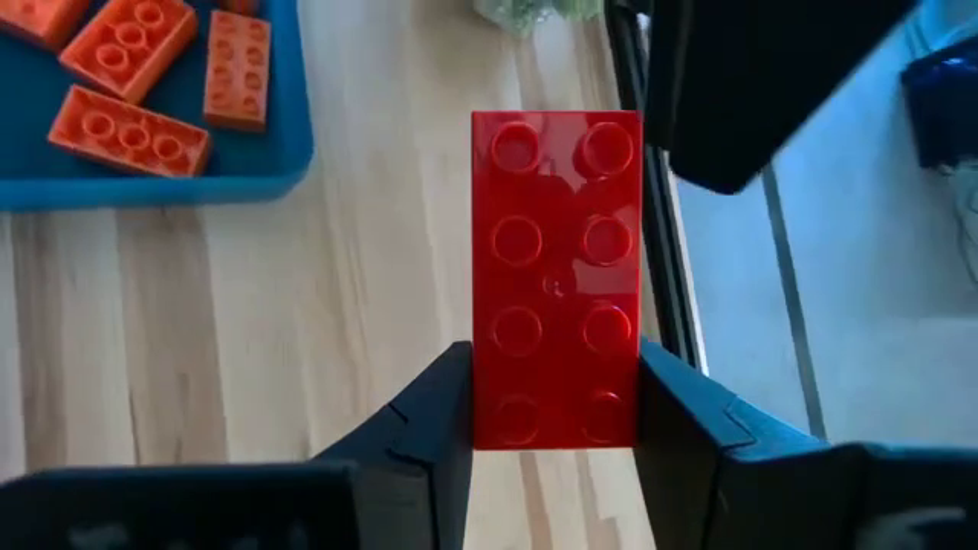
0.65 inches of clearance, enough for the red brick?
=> nope
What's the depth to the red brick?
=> roughly 4 inches
